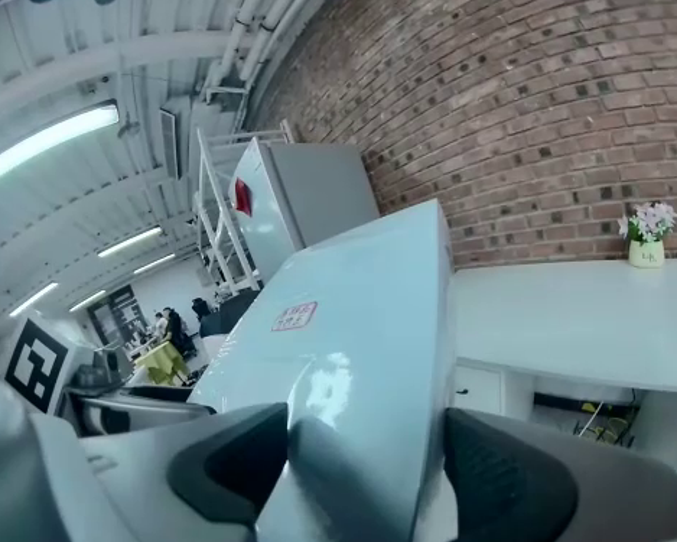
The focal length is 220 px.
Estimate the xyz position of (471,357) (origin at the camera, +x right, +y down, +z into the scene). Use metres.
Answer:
(0.275, 0.175, 0.377)

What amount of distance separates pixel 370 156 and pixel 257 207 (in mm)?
643

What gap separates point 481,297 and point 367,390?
67.9 cm

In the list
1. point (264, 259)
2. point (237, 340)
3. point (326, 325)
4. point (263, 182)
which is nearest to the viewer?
point (326, 325)

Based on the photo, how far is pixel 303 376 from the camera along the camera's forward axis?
106mm

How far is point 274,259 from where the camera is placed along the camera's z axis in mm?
961

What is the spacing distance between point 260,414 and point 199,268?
6.60 meters

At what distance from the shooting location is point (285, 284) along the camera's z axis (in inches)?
7.66

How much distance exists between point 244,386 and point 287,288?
85mm

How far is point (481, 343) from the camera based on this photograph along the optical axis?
40.0 cm

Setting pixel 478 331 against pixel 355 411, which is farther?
pixel 478 331

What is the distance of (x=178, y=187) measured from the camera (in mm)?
3158

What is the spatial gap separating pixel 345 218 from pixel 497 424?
971 mm

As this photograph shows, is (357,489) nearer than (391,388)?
Yes

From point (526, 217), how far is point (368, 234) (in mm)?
834

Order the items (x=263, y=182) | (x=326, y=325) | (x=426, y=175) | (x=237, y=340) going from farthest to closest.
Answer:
1. (x=426, y=175)
2. (x=263, y=182)
3. (x=237, y=340)
4. (x=326, y=325)

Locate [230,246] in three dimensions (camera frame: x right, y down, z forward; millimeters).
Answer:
(-1042, -252, 2040)

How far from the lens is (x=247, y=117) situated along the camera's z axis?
1939 mm

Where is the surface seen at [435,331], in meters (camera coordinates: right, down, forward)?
(0.044, 0.027, 0.089)

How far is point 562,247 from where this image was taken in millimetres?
559

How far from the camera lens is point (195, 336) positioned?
5.12 m

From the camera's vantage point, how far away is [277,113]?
159.9 centimetres
